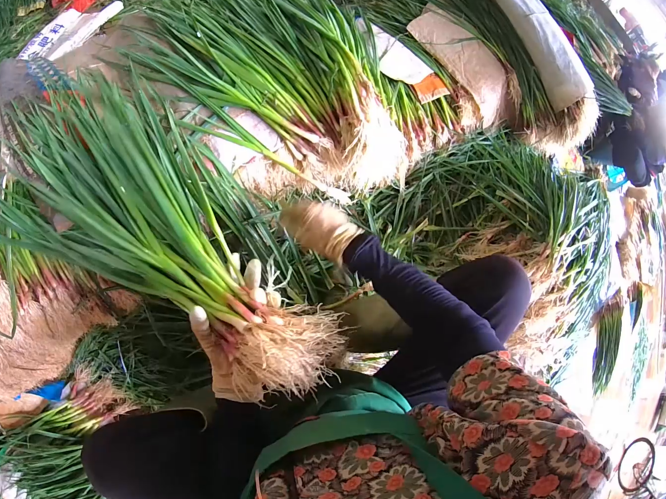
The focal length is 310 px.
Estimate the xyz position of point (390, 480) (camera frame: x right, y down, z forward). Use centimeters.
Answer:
(5.5, 19.4, 19.9)

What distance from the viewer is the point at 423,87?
75.3 cm

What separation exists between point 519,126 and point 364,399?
3.260 ft

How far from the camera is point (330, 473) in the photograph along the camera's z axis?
0.234 meters

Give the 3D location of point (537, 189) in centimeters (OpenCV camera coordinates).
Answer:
(61.5, -16.6, 74.6)

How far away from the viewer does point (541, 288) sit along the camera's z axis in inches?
21.47

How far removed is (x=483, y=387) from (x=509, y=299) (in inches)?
7.96

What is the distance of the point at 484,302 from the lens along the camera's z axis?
0.390 m

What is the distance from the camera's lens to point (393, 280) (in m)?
0.399

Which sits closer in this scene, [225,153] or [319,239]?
[319,239]

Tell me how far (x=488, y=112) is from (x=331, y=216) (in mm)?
715

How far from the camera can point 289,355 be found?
1.036 feet

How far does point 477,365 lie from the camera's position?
26.8 cm

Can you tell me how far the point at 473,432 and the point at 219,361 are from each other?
0.310m

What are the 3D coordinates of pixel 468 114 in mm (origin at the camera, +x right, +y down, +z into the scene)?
(422, -399, 792)

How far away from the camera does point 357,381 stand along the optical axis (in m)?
0.446

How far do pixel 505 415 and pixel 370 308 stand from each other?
35.0 cm

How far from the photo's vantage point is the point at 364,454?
243mm

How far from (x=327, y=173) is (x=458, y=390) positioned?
46.7 centimetres
